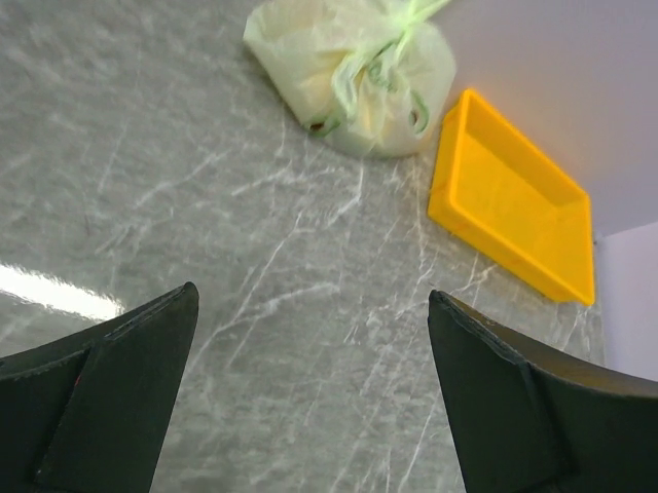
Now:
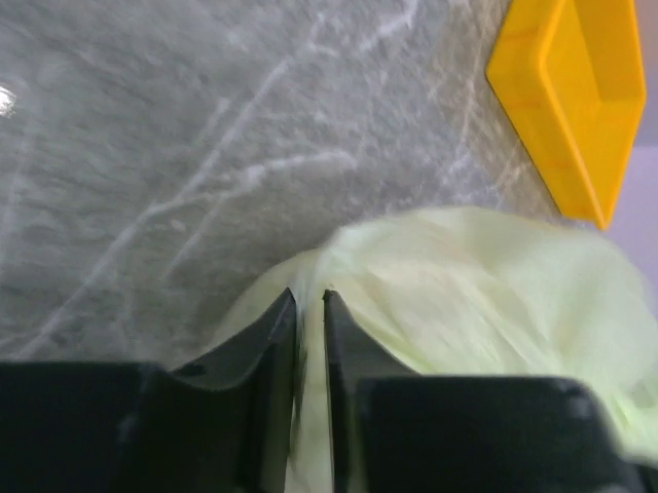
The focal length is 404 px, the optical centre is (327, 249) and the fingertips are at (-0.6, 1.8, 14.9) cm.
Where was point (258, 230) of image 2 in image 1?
[280, 336]
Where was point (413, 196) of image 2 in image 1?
[390, 303]
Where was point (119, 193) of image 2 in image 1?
[202, 323]
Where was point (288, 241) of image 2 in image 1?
[301, 341]
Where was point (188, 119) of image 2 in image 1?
[233, 280]
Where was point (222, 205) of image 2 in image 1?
[257, 323]
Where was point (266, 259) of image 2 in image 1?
[288, 353]
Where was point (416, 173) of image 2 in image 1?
[388, 287]
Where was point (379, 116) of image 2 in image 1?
[350, 258]
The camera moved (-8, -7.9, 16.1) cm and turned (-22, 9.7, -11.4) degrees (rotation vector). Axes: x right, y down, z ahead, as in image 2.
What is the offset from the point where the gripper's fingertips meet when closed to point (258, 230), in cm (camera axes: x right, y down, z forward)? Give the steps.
In image 1: (280, 336)
Lens distortion: small
Without the rotation = (280, 336) rotated by (22, -9.7, 11.4) degrees = (207, 161)
Parallax in y = 161 − 230 = -69 px
Pixels from centre = 161 − 249 = -88 px
Depth = (focal length × move down − pixels from centre × move ahead) ÷ parallax = (404 × (-7.9) − (-88) × 16.1) ÷ (-69) = (-3191.6 − (-1416.8)) ÷ (-69) = -1774.8 ÷ (-69) = 25.7 cm
Right of the camera = (x − centre x) × depth ÷ focal length = (258 − 327) × 25.7 ÷ 404 = -4.4 cm
Down from the camera = (y − centre y) × depth ÷ focal length = (230 − 249) × 25.7 ÷ 404 = -1.2 cm
Offset = (right, down, depth) − fingertips = (-4.4, -1.2, 25.7) − (-0.6, 1.8, 14.9) = (-3.8, -3.0, 10.8) cm
Is that point where the fingertips would close? no
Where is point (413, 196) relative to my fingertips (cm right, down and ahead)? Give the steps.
In image 1: (390, 303)
Lens distortion: small
Without the rotation = (390, 303) rotated by (22, -9.7, 11.4) degrees = (325, 151)
Parallax in x = 325 − 413 = -88 px
Pixels from centre = 325 − 327 = -2 px
Depth = (focal length × move right − pixels from centre × move ahead) ÷ parallax = (404 × (-8) − (-2) × 16.1) ÷ (-88) = (-3232 − (-32.2)) ÷ (-88) = -3199.8 ÷ (-88) = 36.4 cm
Right of the camera = (x − centre x) × depth ÷ focal length = (413 − 327) × 36.4 ÷ 404 = 7.7 cm
Down from the camera = (y − centre y) × depth ÷ focal length = (196 − 249) × 36.4 ÷ 404 = -4.8 cm
Offset = (right, down, depth) − fingertips = (7.7, -4.8, 36.4) − (-0.6, 1.8, 14.9) = (8.3, -6.6, 21.5) cm
Is that point where the fingertips would close? no
